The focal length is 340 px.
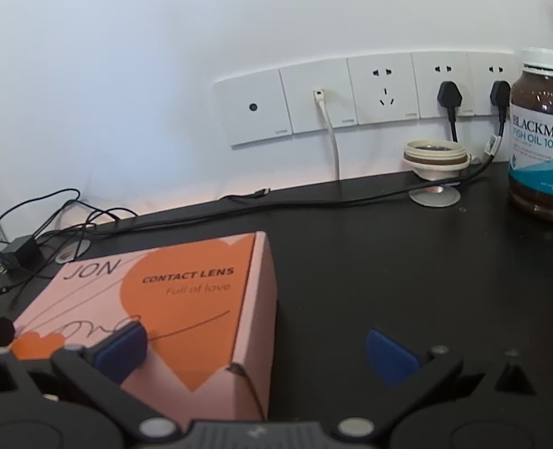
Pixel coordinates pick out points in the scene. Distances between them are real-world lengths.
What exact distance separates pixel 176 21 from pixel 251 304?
1.299ft

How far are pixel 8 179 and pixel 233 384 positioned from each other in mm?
642

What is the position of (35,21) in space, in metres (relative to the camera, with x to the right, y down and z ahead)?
(-0.376, -0.339, 0.361)

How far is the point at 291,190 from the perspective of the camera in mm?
429

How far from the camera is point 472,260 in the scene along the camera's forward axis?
0.240m

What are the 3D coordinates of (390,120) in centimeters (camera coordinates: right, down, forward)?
(14.7, -13.4, 40.1)

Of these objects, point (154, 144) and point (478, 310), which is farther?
point (154, 144)

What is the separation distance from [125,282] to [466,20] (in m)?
0.479

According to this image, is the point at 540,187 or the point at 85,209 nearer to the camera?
the point at 540,187

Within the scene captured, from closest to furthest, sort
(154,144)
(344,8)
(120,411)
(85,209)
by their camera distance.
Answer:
(120,411) → (344,8) → (154,144) → (85,209)

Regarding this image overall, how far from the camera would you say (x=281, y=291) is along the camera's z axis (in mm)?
256

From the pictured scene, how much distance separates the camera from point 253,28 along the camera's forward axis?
0.371 m

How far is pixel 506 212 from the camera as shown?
285mm

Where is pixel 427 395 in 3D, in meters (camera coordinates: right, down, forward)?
(0.035, 0.038, 0.063)

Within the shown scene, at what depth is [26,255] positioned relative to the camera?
16.64 inches

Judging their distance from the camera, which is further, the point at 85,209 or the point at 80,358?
the point at 85,209

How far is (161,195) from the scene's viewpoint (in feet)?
1.586

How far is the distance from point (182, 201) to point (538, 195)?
456mm

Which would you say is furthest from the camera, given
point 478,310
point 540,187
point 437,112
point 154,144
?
point 154,144

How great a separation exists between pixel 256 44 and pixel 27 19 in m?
0.393

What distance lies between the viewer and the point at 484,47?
341 mm

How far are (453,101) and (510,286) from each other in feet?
0.869

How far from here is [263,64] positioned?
1.283ft
